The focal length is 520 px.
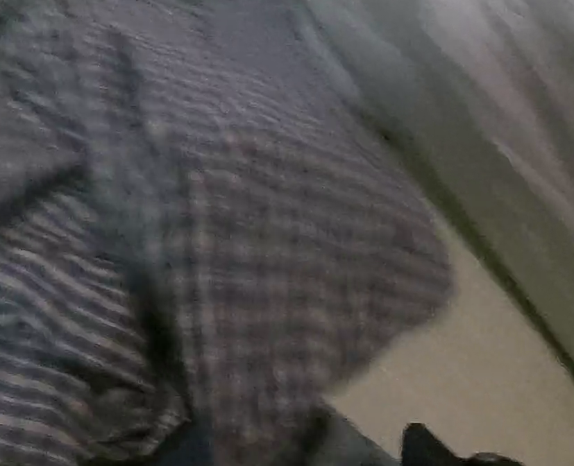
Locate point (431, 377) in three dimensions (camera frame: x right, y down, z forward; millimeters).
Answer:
(92, 91, 317)

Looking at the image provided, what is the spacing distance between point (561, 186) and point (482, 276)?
110mm

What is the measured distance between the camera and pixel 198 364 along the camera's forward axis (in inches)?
8.09

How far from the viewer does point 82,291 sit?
0.201m

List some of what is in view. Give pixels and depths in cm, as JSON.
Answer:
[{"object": "crumpled blue-and-white plaid shirt", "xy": [137, 238], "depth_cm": 21.6}]

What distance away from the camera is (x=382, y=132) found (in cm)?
42.9

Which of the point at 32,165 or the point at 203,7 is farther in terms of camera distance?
the point at 203,7

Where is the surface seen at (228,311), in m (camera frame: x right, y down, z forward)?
(-0.025, 0.033, 0.221)

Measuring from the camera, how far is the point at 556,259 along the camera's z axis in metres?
0.342

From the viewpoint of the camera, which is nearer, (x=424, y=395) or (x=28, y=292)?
(x=28, y=292)

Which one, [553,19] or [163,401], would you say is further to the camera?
[553,19]

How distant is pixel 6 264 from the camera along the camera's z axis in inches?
7.39

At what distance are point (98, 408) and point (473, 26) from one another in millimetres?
335

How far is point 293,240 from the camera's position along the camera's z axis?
25.1cm

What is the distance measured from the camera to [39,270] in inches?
7.65

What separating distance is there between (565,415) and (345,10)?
38.2 cm

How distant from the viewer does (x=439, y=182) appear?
402 mm

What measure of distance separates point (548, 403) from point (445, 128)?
0.228m
